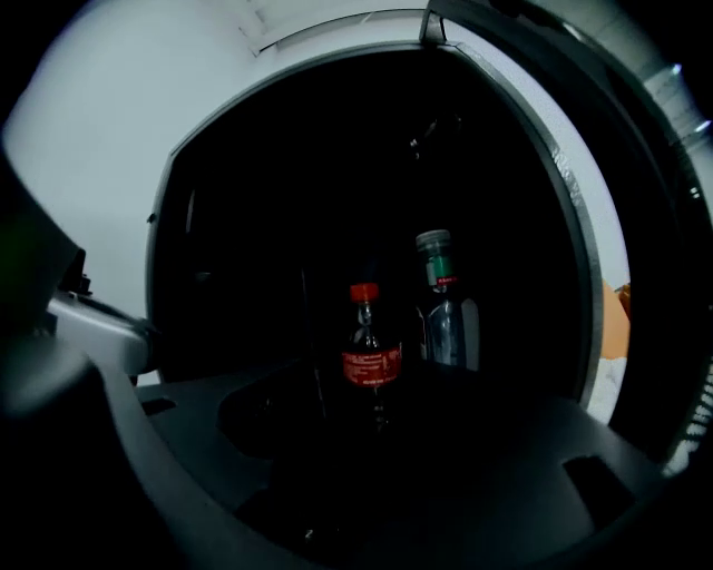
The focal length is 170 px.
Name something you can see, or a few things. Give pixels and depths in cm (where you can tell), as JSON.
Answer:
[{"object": "red bottle", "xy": [372, 363], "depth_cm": 13.4}, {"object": "clear bottle", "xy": [445, 312]}]

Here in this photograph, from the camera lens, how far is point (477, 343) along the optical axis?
0.143 meters

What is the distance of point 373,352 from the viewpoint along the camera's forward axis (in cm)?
13.7

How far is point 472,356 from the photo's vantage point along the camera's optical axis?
0.143 m

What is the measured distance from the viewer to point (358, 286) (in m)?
0.160

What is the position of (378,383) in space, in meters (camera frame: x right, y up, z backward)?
(0.019, -0.092, -0.133)

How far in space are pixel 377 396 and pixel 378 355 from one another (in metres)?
0.046

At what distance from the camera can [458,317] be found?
150 millimetres

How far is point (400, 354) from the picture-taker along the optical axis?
146 mm

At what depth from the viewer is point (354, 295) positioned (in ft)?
0.526

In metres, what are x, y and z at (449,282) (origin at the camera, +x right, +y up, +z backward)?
(0.092, -0.003, -0.155)

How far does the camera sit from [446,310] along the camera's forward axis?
0.155m
